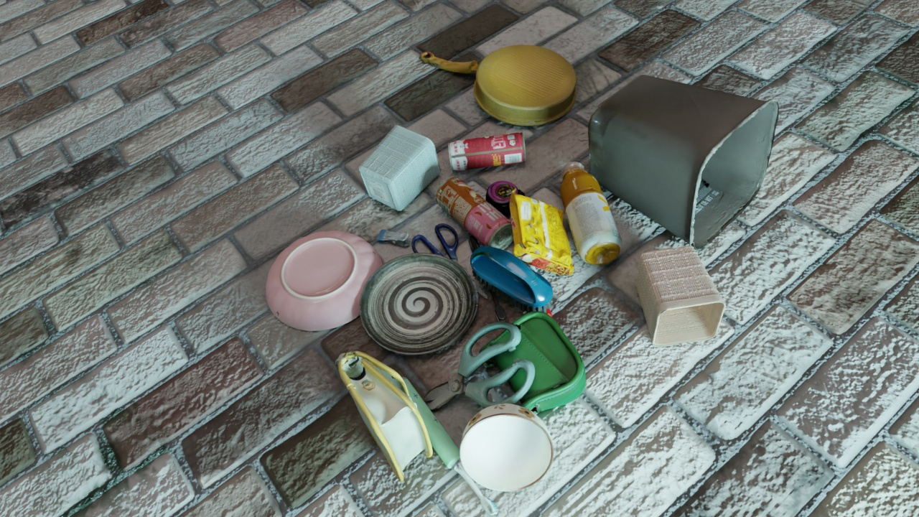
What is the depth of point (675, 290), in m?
0.875
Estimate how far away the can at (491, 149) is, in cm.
116.2
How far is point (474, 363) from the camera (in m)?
0.878
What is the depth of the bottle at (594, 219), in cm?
104.4
